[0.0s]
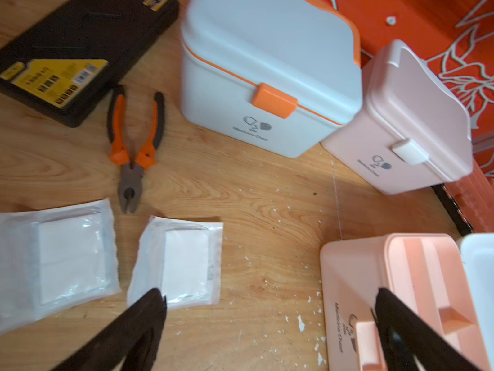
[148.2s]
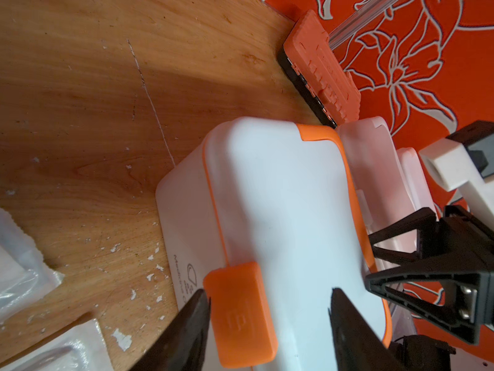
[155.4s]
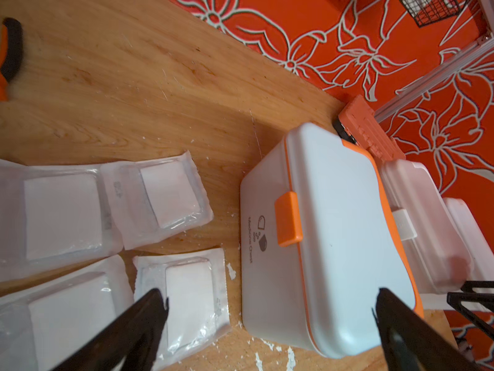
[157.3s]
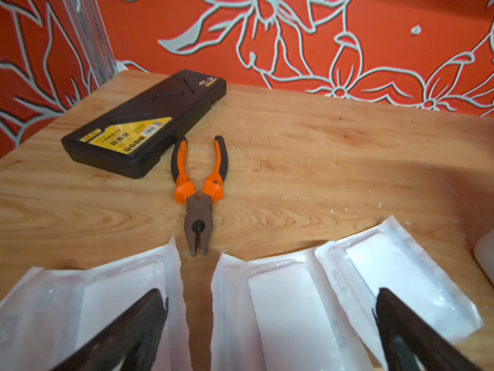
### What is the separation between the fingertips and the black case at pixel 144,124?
25.3 centimeters

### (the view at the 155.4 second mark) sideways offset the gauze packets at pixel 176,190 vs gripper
12.2 centimeters to the left

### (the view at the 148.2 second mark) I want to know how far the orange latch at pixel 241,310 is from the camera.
10.4 centimeters

